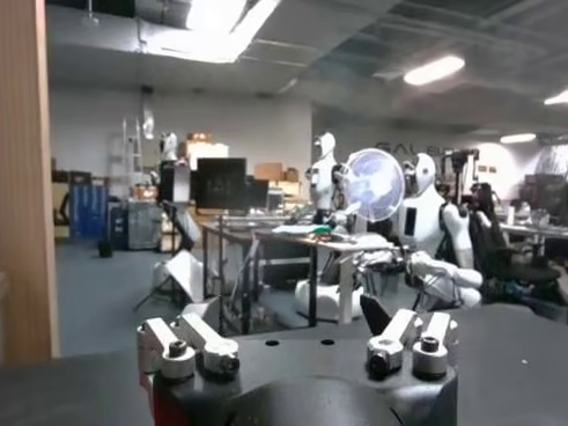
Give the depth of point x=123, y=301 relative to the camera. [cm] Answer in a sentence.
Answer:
By my estimate, point x=123, y=301 is 343 centimetres from the camera.
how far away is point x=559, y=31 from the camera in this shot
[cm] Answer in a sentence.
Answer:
In camera coordinates, point x=559, y=31 has a depth of 500 centimetres.
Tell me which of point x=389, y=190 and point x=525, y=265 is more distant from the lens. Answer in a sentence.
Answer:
Comparing point x=525, y=265 and point x=389, y=190, the more distant object is point x=525, y=265.
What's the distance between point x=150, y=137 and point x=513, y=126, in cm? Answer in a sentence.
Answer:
From point x=150, y=137 to point x=513, y=126 it is 665 centimetres.
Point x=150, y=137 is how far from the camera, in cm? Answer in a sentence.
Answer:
Point x=150, y=137 sits 734 centimetres from the camera.
